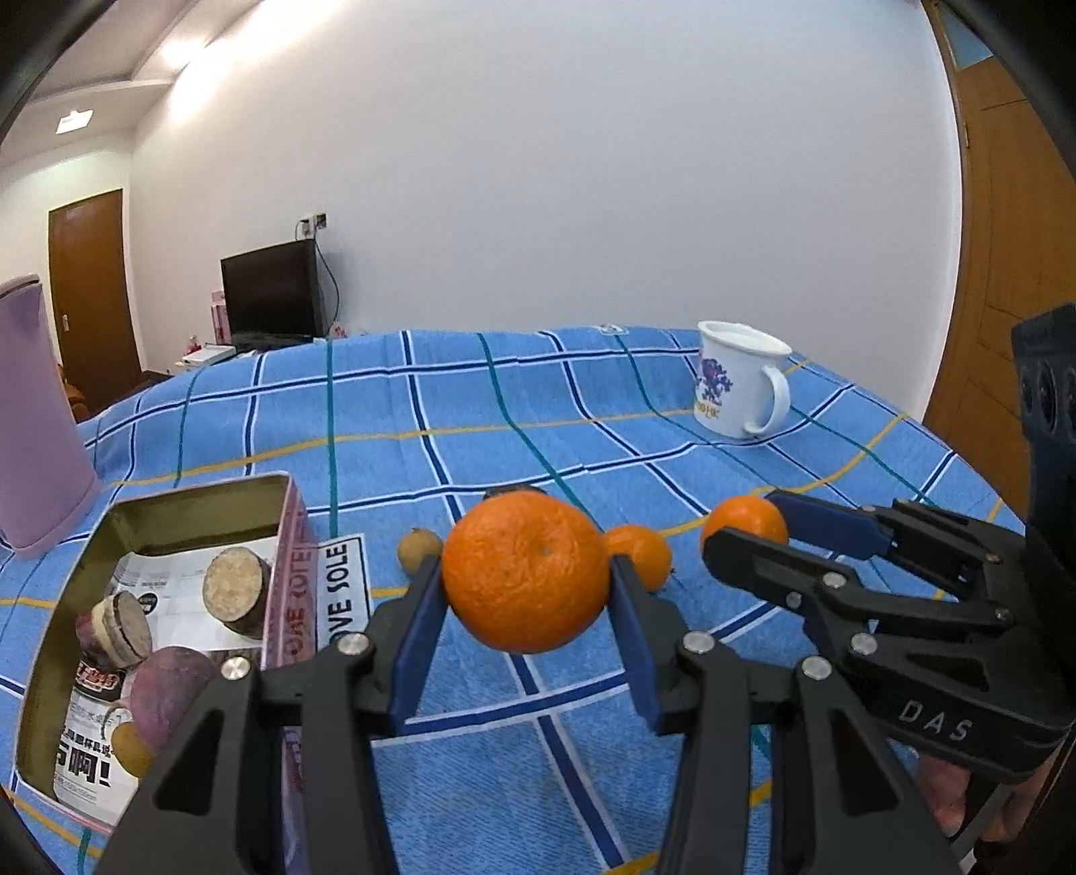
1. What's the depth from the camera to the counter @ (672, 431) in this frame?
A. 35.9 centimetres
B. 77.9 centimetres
A
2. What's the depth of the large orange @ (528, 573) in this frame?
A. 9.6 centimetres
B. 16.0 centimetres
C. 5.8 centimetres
A
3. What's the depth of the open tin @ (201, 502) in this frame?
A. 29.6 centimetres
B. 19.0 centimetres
B
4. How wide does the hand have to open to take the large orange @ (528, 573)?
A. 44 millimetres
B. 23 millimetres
A
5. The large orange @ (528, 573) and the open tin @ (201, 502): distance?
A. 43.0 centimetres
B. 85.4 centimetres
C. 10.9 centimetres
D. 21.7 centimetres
D
